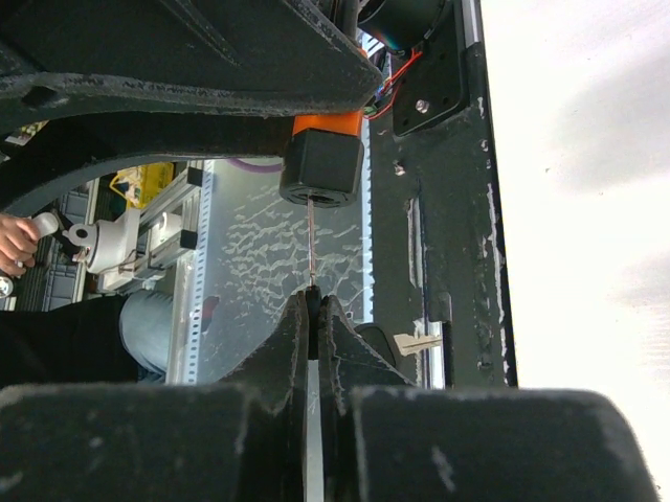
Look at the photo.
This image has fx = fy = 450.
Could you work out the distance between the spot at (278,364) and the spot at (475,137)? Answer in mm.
290 millimetres
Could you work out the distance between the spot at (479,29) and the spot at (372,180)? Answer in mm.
144 millimetres
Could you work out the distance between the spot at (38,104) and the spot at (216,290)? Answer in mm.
537 millimetres
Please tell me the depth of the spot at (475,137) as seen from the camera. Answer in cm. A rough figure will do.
33 centimetres
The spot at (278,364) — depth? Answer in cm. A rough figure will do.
9 centimetres
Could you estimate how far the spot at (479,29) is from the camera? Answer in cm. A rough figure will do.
35 centimetres
